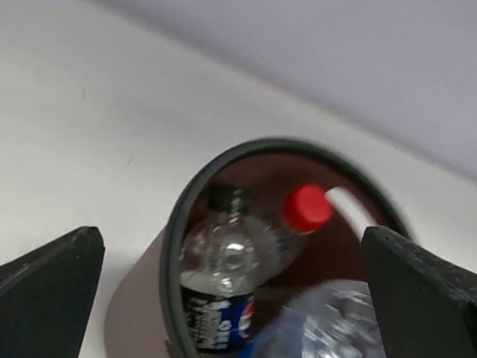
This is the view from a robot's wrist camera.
Using the wrist camera's axes, express the position of the dark cap near (225,197) relative to the red cap near (307,209) as left/right, up/down and forward/back distances. In cm, please.

left: 5.7, up: 0.8, back: 0.3

From what you can see, is the red cap near (307,209) narrow enough to fit between fingers opened to 1 centimetre?

Nope.

